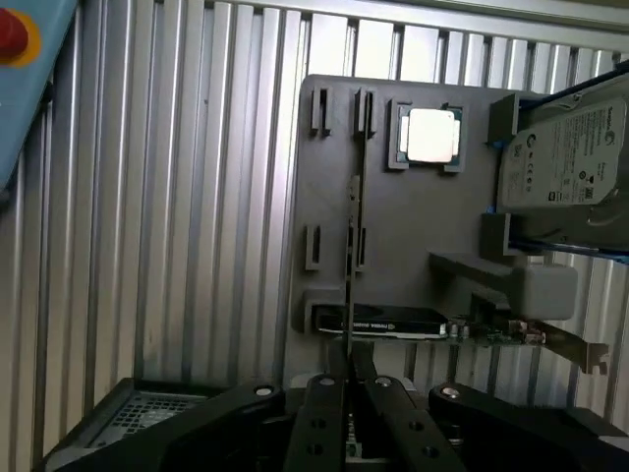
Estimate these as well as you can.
### Quick one: depth of point [376, 244]? In m, please. Tell me briefly.
It's about 0.328 m away.

### Quick one: depth of point [550, 134]? In m, please. Tell me briefly.
It's about 0.266 m away.

### Quick one: depth of point [312, 447]? In m, please. Tell me briefly.
It's about 0.077 m away.

### Quick one: depth of point [76, 229]? In m, please. Tell me briefly.
It's about 0.315 m away.

### Quick one: depth of point [225, 383]? In m, please. Tell me briefly.
It's about 0.336 m away.

### Quick one: depth of point [575, 147]? In m, please. Tell me briefly.
It's about 0.244 m away.

### Estimate, in the real 3D scene, the distance from point [575, 147] to point [76, 229]. In m, please. Tell me briefly.
roughly 0.372 m

